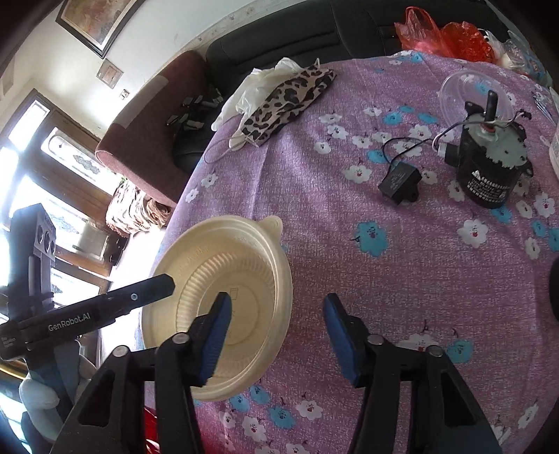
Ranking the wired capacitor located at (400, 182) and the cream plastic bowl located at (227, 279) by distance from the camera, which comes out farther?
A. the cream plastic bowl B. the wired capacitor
A
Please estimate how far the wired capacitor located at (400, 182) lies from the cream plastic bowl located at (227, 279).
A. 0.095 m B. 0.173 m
B
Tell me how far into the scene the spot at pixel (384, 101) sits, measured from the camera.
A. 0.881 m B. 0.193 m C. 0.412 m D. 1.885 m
B
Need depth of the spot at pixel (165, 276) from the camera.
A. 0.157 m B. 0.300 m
A
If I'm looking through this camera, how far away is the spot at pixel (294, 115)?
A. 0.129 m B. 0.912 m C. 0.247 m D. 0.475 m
C
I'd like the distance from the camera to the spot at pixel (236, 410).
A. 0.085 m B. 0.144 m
B
